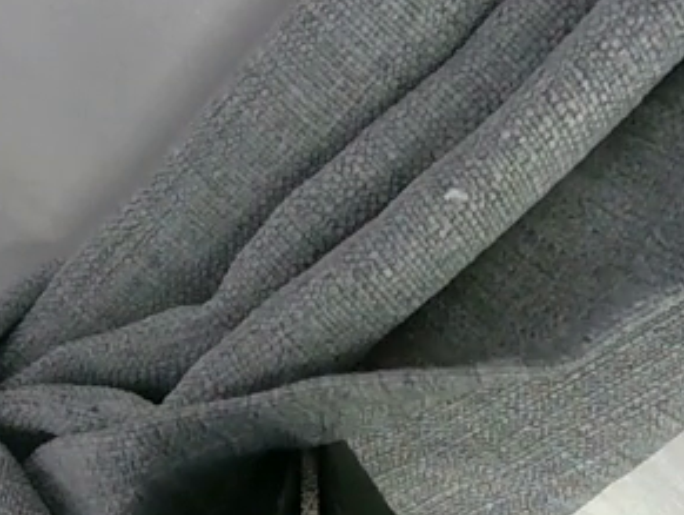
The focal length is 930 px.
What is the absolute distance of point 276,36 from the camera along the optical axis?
0.403 ft

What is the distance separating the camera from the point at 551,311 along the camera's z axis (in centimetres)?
12.8

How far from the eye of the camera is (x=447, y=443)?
0.135 m

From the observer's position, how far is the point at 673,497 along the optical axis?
16.9cm

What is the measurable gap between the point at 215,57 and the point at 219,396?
0.045 m

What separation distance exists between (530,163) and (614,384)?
0.131 ft

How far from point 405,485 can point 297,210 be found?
1.80 inches

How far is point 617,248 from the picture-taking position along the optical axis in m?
0.126

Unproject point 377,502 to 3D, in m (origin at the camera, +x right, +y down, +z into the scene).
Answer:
(0.004, 0.030, 0.113)

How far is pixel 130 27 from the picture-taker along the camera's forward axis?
0.403 feet

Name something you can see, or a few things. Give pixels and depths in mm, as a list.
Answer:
- napkin [558, 130]: 116 mm

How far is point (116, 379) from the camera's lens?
12.6 cm

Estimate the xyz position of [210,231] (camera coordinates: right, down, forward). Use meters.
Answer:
(-0.018, -0.003, 0.127)

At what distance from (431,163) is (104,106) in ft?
0.147

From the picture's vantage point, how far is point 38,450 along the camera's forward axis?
0.415 ft
